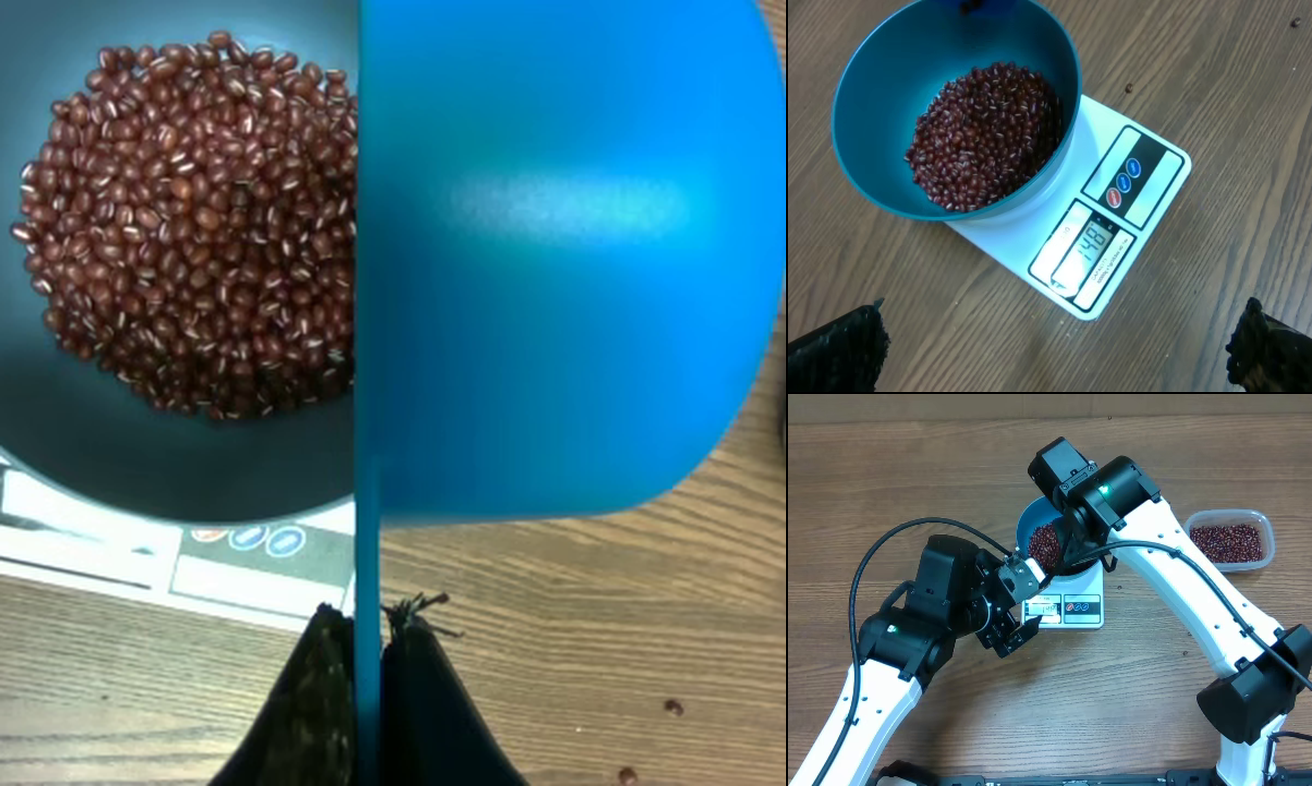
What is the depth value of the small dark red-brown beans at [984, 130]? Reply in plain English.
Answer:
Relative to the camera, the small dark red-brown beans at [984, 130] sits at a depth of 27.3 centimetres.
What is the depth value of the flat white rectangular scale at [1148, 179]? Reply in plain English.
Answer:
Relative to the camera, the flat white rectangular scale at [1148, 179] sits at a depth of 28.1 centimetres.
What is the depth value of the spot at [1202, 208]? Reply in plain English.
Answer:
Relative to the camera, the spot at [1202, 208] sits at a depth of 28.3 centimetres.
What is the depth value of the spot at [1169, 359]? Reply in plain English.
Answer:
Relative to the camera, the spot at [1169, 359] sits at a depth of 25.8 centimetres.
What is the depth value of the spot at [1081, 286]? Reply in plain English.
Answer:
Relative to the camera, the spot at [1081, 286] sits at a depth of 26.8 centimetres.
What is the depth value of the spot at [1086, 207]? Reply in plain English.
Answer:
Relative to the camera, the spot at [1086, 207] sits at a depth of 28.1 centimetres.
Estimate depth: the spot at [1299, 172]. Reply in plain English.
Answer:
The estimated depth of the spot at [1299, 172] from the camera is 27.6 centimetres.
